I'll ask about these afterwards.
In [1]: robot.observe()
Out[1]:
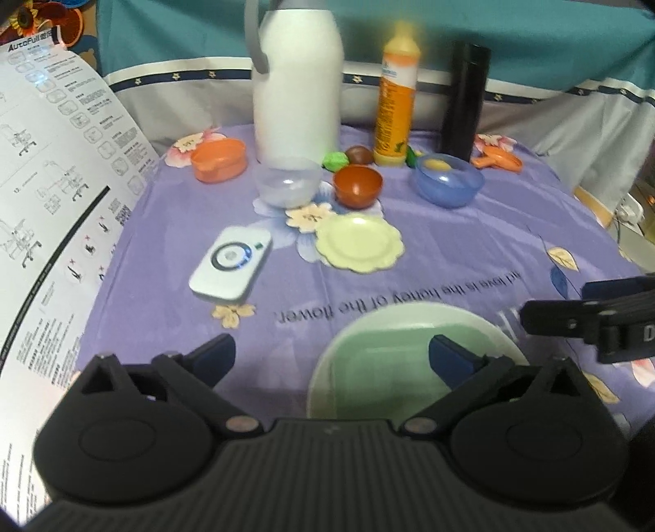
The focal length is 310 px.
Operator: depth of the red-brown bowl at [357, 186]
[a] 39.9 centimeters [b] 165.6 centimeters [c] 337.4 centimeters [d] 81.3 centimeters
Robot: [a]
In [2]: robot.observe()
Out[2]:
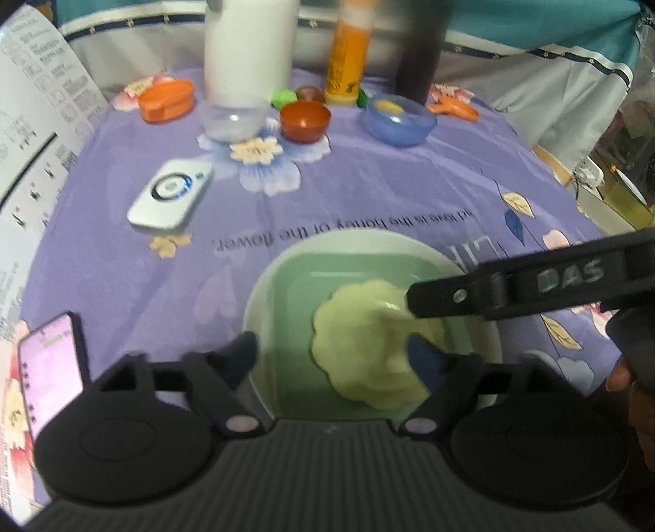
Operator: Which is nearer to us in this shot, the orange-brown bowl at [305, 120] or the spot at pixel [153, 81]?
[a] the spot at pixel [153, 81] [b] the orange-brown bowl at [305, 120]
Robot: [b]
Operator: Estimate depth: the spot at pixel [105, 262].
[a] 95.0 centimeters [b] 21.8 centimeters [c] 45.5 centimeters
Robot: [b]
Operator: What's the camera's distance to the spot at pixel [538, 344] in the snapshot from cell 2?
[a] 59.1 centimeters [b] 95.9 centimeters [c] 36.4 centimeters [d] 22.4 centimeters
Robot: [d]
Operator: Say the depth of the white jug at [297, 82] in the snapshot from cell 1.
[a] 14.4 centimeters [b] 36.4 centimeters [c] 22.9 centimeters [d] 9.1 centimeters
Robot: [b]
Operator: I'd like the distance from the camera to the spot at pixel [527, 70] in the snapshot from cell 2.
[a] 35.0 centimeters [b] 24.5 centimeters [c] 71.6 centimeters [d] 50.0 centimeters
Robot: [d]
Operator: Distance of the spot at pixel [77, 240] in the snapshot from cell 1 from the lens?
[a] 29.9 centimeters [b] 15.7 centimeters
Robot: [a]
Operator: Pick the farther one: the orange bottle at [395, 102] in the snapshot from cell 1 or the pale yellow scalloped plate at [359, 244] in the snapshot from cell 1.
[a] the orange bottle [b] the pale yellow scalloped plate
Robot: [a]
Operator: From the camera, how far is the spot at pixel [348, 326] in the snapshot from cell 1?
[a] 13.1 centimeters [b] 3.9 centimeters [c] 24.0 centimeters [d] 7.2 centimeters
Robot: [c]
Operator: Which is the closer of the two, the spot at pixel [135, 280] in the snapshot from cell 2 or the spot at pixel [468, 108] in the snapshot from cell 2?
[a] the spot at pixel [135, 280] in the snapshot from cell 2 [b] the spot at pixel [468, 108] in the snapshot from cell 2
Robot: [a]
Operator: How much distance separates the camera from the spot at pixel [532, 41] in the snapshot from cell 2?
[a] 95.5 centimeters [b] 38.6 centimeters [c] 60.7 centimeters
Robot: [b]
